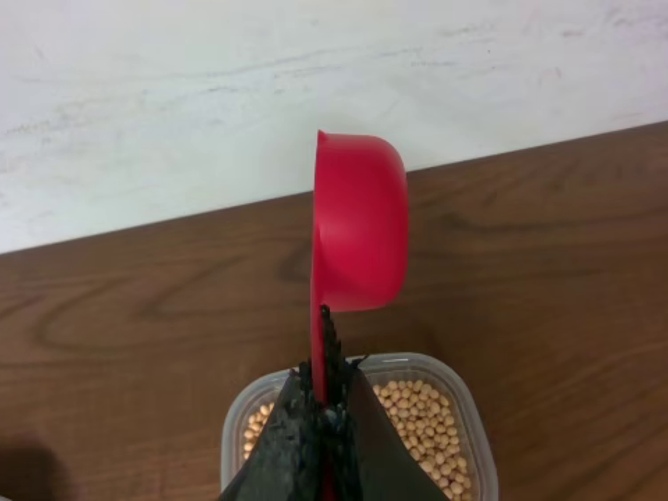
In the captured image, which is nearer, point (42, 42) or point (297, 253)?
point (42, 42)

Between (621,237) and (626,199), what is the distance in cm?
4.9

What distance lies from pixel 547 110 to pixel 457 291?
215 millimetres

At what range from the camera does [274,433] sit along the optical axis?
0.07 metres

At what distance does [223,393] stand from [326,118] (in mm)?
259

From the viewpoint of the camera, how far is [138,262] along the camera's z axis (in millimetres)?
452

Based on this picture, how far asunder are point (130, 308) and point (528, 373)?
1.165ft

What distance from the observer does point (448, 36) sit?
0.38 metres

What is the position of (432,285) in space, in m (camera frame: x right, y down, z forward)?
(0.088, 0.032, 0.413)

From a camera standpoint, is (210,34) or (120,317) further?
(120,317)

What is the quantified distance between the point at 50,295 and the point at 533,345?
451mm

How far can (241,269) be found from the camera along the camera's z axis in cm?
43.8

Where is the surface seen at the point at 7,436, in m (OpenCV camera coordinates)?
(-0.271, 0.155, 0.361)

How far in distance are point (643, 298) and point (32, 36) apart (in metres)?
0.52

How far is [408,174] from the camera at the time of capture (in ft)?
1.62

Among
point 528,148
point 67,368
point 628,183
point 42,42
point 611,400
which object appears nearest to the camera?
point 42,42

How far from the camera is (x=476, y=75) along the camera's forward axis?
41.2cm

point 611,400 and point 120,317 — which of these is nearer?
point 611,400

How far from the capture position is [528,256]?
0.42 metres

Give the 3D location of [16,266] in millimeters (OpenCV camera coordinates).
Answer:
(-337, 17, 460)

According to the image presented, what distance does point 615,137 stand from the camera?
0.50m

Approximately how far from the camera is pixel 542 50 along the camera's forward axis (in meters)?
0.40

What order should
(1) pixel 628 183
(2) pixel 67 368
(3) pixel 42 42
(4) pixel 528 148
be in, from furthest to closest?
1. (4) pixel 528 148
2. (1) pixel 628 183
3. (2) pixel 67 368
4. (3) pixel 42 42
